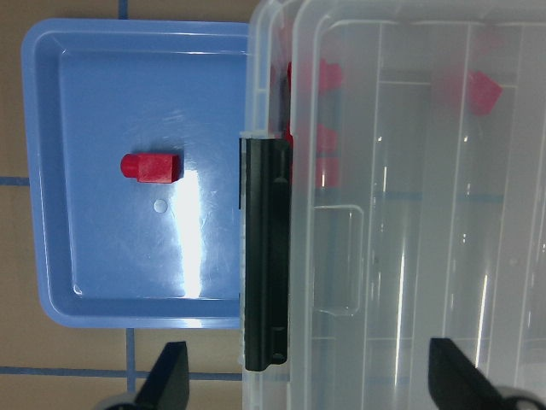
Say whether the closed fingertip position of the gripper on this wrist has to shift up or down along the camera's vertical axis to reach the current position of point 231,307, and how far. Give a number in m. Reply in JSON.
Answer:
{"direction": "down", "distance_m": 0.062}

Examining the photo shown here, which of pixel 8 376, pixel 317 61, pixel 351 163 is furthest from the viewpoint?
pixel 8 376

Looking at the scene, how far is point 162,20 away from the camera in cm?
42.4

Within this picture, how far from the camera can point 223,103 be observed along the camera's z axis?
1.439 ft

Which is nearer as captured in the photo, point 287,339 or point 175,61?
point 287,339

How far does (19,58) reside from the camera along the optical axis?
0.427 meters

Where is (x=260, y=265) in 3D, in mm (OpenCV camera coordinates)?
(-11, 43, 288)

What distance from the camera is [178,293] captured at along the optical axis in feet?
1.551

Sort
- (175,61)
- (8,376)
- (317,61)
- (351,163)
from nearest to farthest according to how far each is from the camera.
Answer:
(317,61), (351,163), (175,61), (8,376)

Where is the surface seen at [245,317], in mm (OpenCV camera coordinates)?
(-22, 83, 296)

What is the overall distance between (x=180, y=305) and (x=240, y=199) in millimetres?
226

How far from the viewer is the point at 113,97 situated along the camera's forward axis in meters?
0.436

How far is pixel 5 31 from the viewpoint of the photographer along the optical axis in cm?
42.2

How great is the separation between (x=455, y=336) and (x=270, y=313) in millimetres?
145

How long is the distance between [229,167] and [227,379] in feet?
0.866

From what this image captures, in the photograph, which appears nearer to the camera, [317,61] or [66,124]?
[317,61]

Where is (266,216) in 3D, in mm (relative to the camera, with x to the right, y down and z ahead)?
(-6, 7, 284)

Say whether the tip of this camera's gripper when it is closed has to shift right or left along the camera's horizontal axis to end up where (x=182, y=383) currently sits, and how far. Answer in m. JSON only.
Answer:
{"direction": "left", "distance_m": 0.045}

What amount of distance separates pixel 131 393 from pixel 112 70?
38.2 centimetres

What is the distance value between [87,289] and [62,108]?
20.9 centimetres

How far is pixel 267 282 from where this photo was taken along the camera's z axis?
291mm

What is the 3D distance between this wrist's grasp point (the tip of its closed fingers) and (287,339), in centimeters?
15.0

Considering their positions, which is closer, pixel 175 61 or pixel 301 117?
pixel 301 117

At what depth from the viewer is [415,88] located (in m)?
0.280

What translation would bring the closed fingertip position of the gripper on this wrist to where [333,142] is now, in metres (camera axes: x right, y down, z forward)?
(0.029, -0.103, 0.121)

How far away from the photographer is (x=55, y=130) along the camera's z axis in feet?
1.420

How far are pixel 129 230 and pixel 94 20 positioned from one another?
0.734 ft
